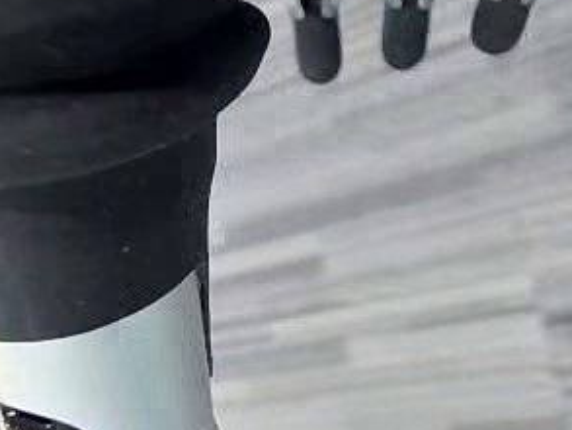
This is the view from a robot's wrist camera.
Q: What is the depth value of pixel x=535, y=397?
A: ~55.2cm.
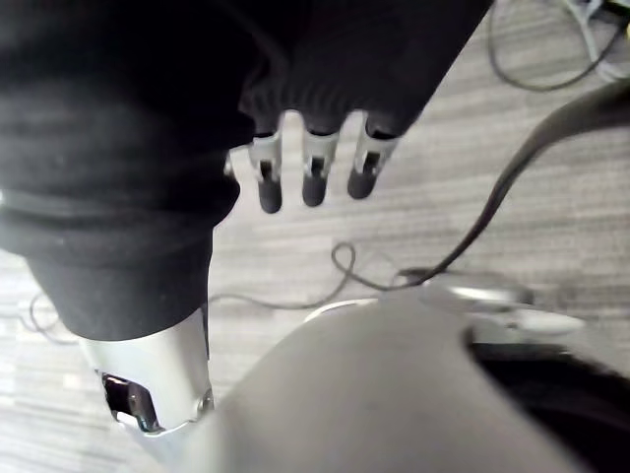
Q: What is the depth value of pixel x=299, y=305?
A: ~64.8cm.
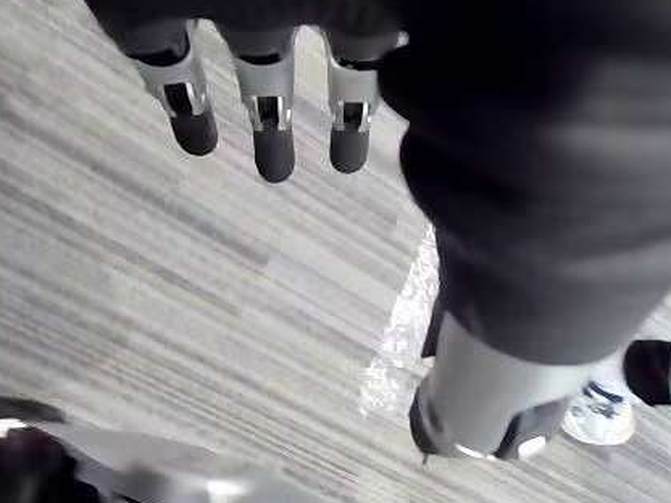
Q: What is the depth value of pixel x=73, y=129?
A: ~56.4cm.
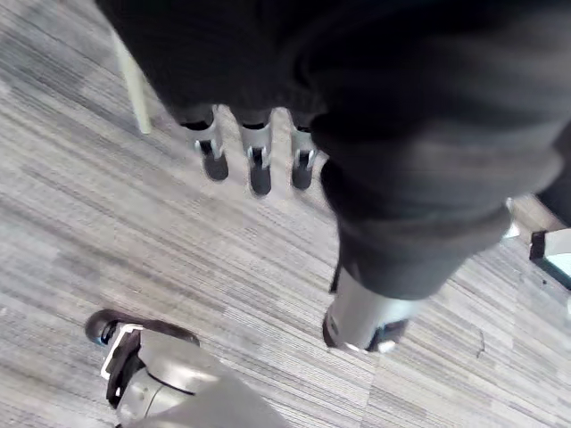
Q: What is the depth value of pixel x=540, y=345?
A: ~91.2cm.
